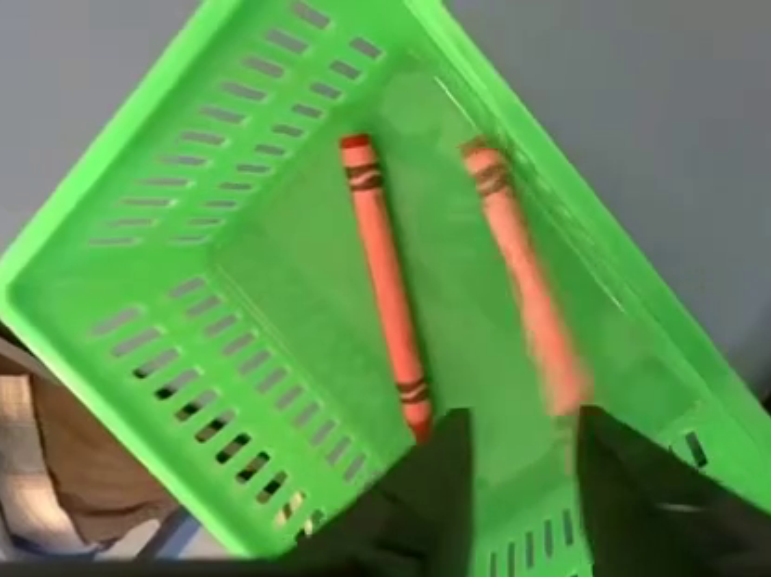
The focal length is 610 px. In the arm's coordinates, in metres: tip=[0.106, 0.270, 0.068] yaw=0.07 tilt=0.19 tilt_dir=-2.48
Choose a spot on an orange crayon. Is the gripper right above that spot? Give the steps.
Orange crayon: pixel (502, 197)
Spot straight below the gripper: (551, 297)
Offset right in the image ≈ -0.014 m
Offset up in the image ≈ 0.027 m
Image right, in the arm's axes = (cos(yaw), sin(yaw)) = (cos(0.07), sin(0.07)) = (0.998, 0.070)
Image up, in the arm's axes = (-sin(yaw), cos(yaw)) = (-0.070, 0.998)
Move = offset right × image right + offset up × image up = -0.014 × (0.998, 0.070) + 0.027 × (-0.070, 0.998) = (-0.016, 0.026) m
Goal = tip + move = (0.106, 0.270) + (-0.016, 0.026) = (0.090, 0.296) m
Distance to move = √((-0.016)² + 0.026²) = 0.031 m
Lined up (within 0.02 m)? 0.031 ≥ 0.02, so no
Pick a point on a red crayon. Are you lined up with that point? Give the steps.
Red crayon: pixel (361, 167)
Spot straight below the gripper: (551, 297)
Offset right in the image ≈ -0.052 m
Offset up in the image ≈ 0.033 m
Image right, in the arm's axes = (cos(yaw), sin(yaw)) = (cos(0.07), sin(0.07)) = (0.998, 0.070)
Image up, in the arm's axes = (-sin(yaw), cos(yaw)) = (-0.070, 0.998)
Move = offset right × image right + offset up × image up = -0.052 × (0.998, 0.070) + 0.033 × (-0.070, 0.998) = (-0.054, 0.029) m
Goal = tip + move = (0.106, 0.270) + (-0.054, 0.029) = (0.052, 0.299) m
Distance to move = √((-0.054)² + 0.029²) = 0.061 m
Lined up (within 0.02 m)? 0.061 ≥ 0.02, so no
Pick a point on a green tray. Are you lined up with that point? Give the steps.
Green tray: pixel (181, 288)
Spot straight below the gripper: (551, 297)
Offset right in the image ≈ -0.103 m
Offset up in the image ≈ 0.000 m
Image right, in the arm's axes = (cos(yaw), sin(yaw)) = (cos(0.07), sin(0.07)) = (0.998, 0.070)
Image up, in the arm's axes = (-sin(yaw), cos(yaw)) = (-0.070, 0.998)
Move = offset right × image right + offset up × image up = -0.103 × (0.998, 0.070) + 0.000 × (-0.070, 0.998) = (-0.103, -0.007) m
Goal = tip + move = (0.106, 0.270) + (-0.103, -0.007) = (0.003, 0.263) m
Distance to move = √((-0.103)² + (-0.007)²) = 0.103 m
Lined up (within 0.02 m)? 0.103 ≥ 0.02, so no
